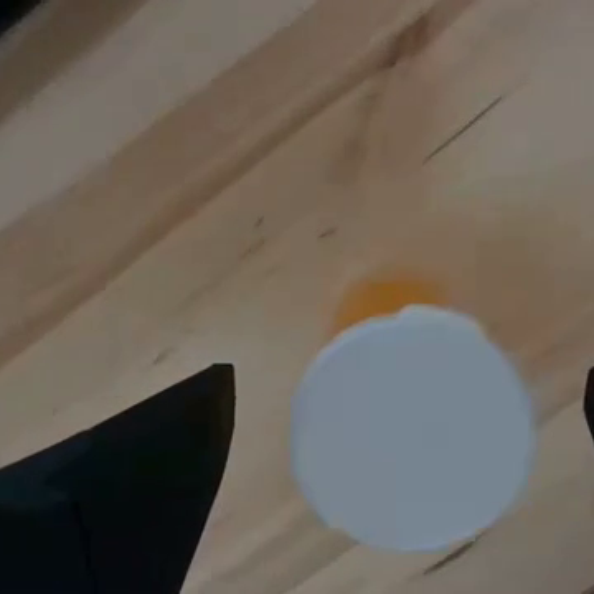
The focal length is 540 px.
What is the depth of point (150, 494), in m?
0.072
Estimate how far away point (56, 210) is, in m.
0.151
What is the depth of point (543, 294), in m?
0.157
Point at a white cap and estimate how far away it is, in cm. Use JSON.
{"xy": [411, 406], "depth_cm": 9.3}
